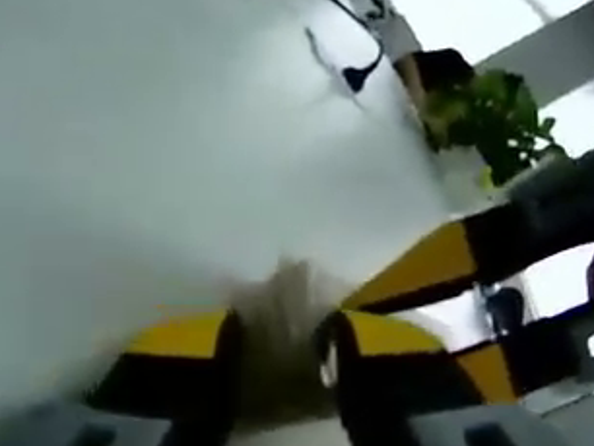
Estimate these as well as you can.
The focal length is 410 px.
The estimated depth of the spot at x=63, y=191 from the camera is 119mm.
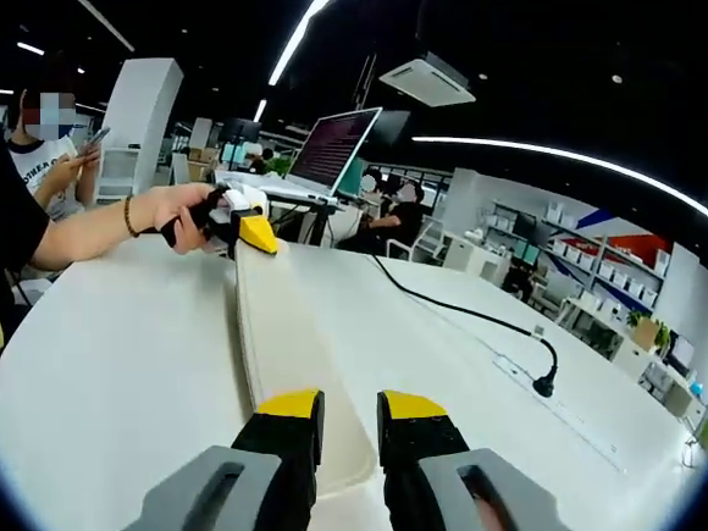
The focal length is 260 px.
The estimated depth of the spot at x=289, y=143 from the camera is 4639mm.
